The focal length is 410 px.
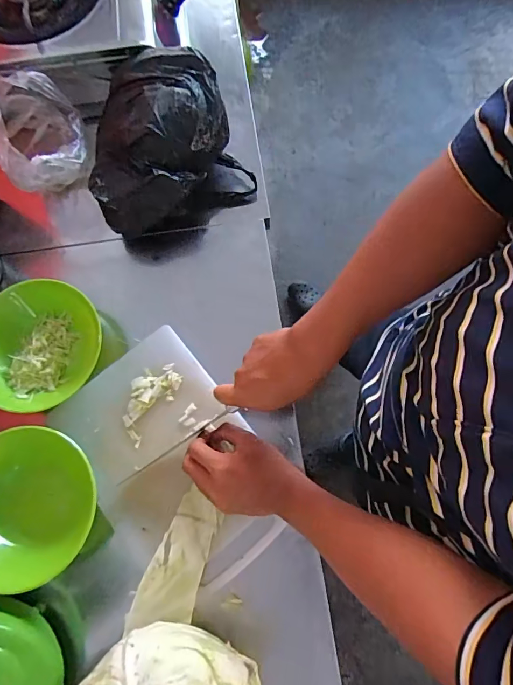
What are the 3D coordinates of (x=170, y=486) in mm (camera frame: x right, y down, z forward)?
(-108, 179, 510)

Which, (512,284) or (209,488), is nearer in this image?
(512,284)

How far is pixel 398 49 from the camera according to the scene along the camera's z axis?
5.170ft

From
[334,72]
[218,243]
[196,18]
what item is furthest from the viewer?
[334,72]

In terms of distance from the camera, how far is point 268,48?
1.656 metres

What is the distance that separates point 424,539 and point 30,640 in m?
0.423

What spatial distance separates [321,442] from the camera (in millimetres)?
1274

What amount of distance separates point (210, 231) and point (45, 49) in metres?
0.347

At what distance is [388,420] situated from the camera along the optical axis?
1.427 ft

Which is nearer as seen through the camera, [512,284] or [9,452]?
[512,284]

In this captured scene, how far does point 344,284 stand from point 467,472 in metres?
0.179

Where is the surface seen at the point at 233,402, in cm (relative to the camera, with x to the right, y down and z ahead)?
(-2.7, 7.0, 47.3)

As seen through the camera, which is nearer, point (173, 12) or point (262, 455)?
point (262, 455)

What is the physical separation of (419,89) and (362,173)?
427mm

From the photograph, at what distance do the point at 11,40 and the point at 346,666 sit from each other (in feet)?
5.248

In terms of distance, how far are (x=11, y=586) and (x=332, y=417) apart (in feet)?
3.252

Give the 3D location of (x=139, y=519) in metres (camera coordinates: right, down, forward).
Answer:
(-0.144, 0.218, 0.504)

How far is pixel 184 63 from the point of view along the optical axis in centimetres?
54.7

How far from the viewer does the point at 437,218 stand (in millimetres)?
326

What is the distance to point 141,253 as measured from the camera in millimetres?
598

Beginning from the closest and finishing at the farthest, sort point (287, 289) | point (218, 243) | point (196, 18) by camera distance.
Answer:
point (218, 243), point (196, 18), point (287, 289)

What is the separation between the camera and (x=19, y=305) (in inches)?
20.17

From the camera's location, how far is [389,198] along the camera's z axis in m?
1.446
